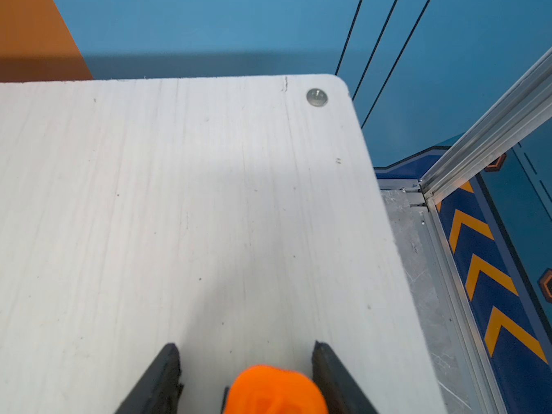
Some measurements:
depth of the orange toy at (272, 409)
Report lengths in millimetres.
Answer:
69 millimeters
Is the point at (76, 183) more than 60 millimeters from where the picture was taken? Answer yes or no.
Answer:
Yes
How far apart are the orange toy at (272, 409) and the point at (21, 213) in real space, point to point (millimetres)?
Answer:
130 millimeters
Please compute the straight-line distance between the point at (172, 365) and the point at (511, 326). Report lengths in millimetres.
Answer:
560 millimeters
What's the camera's distance to the point at (390, 14) (millimetres)?
Answer:
314 millimeters
Compare the point at (87, 242) with the point at (284, 64): which one is closer to the camera?
Answer:
The point at (87, 242)
From the viewpoint of this shot, is the point at (21, 213) under 240 millimeters away? Answer yes or no.
Answer:
Yes
